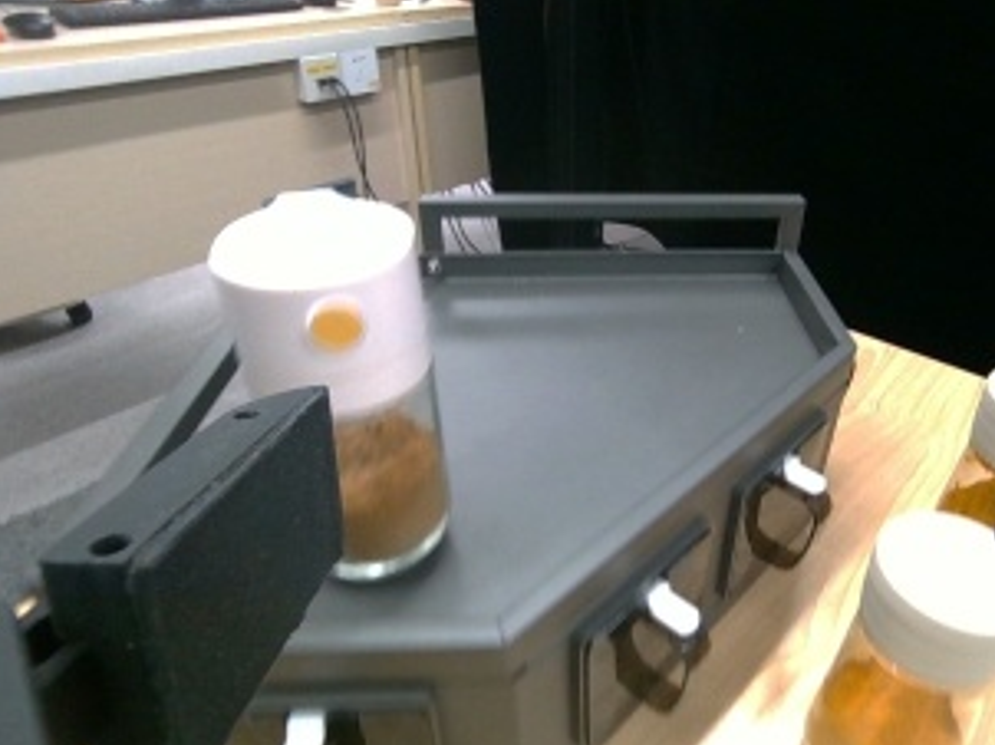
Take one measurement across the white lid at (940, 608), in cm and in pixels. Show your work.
Physical size ≈ 6.0 cm
Opposite edges: (910, 670), (982, 525)
Size in pixels = √((982 - 910)² + (670 - 525)²) = 162 px
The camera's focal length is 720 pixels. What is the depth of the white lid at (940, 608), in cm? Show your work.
Distance from the camera = focal length · physical size / size in pixels = 720 · 6.0 / 162 = 26.7 cm
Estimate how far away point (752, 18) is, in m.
1.14
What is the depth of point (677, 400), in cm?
36.9
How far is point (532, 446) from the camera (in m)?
0.34
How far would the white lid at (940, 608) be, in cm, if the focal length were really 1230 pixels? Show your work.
Distance from the camera = focal length · physical size / size in pixels = 1230 · 6.0 / 162 = 45.6 cm
